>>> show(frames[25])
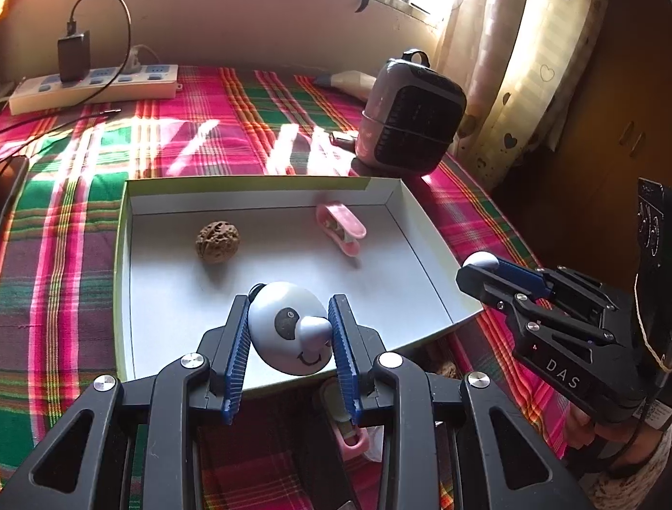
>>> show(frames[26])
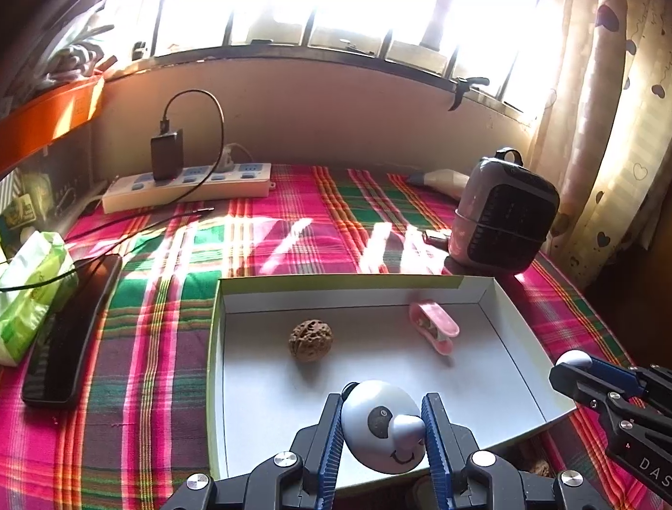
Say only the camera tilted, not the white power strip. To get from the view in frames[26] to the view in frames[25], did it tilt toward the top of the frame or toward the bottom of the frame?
Toward the bottom of the frame
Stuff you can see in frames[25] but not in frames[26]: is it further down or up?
Down
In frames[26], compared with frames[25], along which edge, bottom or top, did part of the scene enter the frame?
Top
